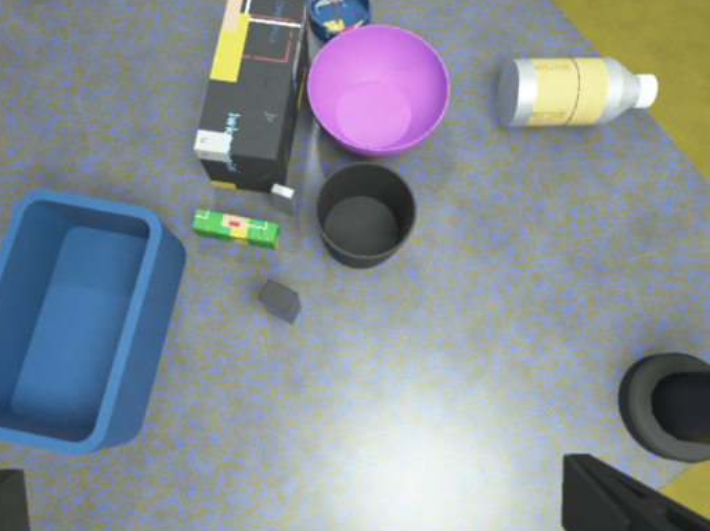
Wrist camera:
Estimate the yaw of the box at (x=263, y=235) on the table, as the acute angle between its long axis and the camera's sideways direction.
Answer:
Around 10 degrees.
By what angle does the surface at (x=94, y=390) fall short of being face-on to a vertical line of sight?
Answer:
Around 0 degrees.
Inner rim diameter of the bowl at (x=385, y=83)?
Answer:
Around 13 cm.
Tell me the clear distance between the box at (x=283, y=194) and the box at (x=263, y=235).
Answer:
Around 2 cm.
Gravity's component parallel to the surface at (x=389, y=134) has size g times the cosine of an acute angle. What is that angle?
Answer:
Around 89 degrees.
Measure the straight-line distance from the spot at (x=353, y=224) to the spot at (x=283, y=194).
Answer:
Around 8 cm.
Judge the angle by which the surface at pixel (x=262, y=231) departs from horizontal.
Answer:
Around 0 degrees.
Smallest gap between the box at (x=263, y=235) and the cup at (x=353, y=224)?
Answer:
Around 4 cm.
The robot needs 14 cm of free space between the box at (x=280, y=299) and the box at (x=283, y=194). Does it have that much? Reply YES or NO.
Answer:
NO.
